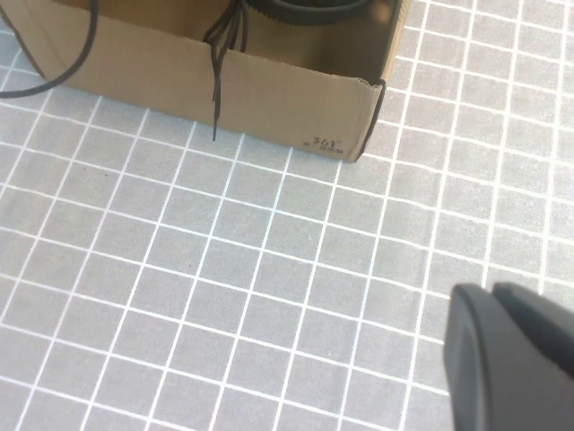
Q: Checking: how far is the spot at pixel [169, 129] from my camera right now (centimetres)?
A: 52.0 centimetres.
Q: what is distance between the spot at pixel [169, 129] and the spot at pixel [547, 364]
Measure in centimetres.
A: 48.8 centimetres.
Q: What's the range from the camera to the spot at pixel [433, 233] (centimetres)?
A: 48.6 centimetres.
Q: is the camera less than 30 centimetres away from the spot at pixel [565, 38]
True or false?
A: False.
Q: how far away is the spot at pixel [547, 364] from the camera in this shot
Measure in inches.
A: 2.5 inches.
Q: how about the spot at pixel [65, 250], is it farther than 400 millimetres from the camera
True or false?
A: True.
